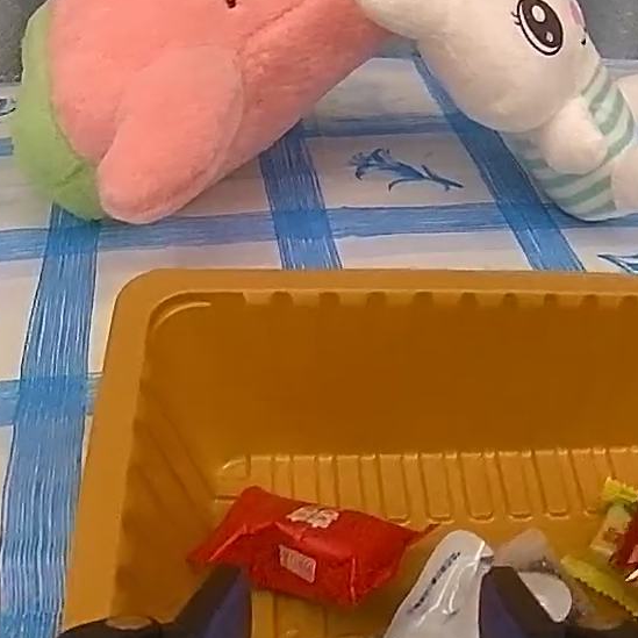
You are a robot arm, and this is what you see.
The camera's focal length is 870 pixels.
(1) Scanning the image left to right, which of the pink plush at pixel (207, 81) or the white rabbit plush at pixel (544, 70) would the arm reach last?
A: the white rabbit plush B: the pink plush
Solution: A
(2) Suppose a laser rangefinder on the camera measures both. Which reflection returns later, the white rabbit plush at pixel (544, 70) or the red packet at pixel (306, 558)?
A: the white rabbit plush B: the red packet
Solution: A
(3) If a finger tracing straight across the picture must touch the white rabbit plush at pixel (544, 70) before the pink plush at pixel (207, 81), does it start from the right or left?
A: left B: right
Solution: B
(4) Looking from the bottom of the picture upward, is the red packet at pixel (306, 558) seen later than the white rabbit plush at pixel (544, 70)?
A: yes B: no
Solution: B
